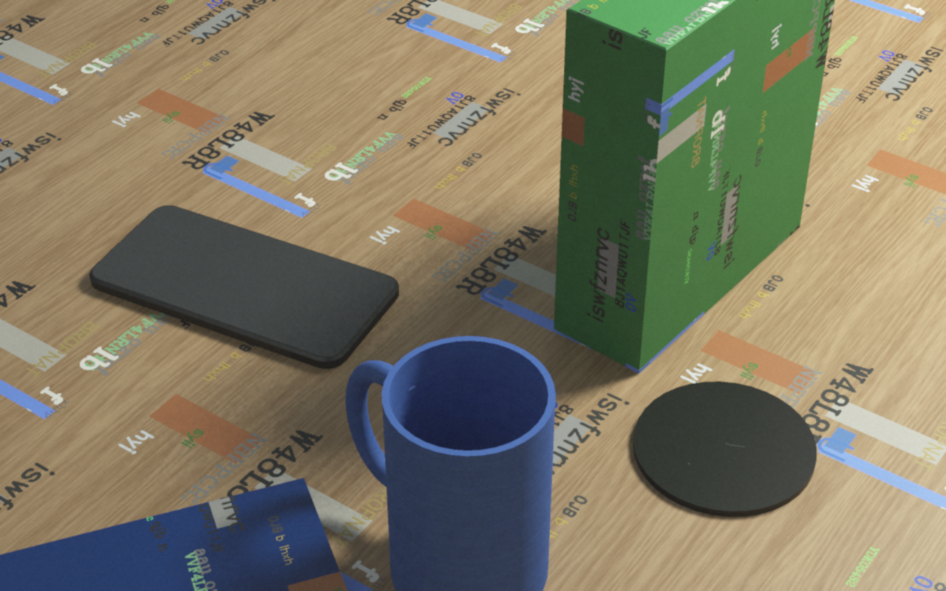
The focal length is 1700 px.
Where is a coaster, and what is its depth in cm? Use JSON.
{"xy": [724, 448], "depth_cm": 82.5}
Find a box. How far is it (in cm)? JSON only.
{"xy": [678, 159], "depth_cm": 80.2}
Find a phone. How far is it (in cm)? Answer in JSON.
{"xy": [247, 286], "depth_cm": 91.3}
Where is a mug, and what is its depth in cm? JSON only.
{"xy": [459, 493], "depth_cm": 69.0}
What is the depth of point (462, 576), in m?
0.724
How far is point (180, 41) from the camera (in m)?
1.118
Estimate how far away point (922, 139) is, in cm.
103.1
